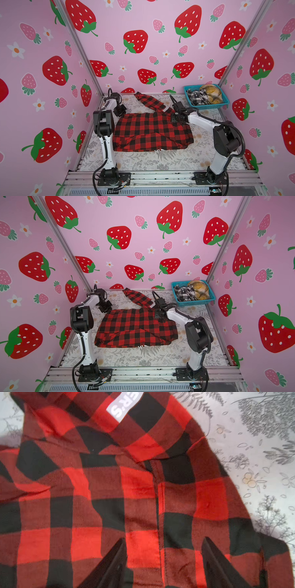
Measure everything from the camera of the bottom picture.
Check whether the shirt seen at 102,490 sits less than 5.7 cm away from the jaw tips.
No.

